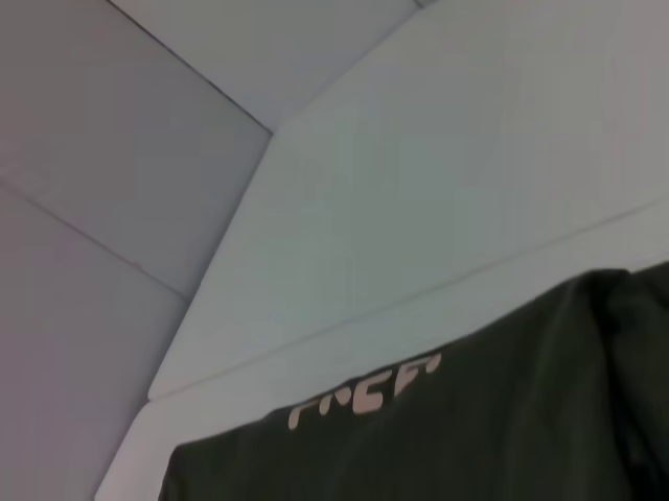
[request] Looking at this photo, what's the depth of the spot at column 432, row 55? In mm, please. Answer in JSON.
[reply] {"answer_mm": 818}
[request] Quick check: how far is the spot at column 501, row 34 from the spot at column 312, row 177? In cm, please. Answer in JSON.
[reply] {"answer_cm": 33.3}
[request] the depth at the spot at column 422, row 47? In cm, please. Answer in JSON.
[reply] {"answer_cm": 86.9}
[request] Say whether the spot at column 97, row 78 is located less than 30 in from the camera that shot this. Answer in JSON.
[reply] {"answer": false}
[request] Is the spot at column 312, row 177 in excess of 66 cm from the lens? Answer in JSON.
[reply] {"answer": true}
